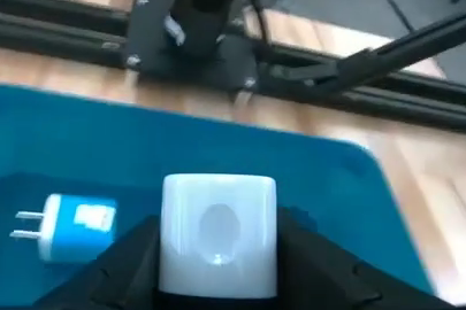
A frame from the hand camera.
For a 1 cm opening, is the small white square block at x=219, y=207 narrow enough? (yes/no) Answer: no
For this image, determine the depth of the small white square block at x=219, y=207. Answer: roughly 9.3 cm
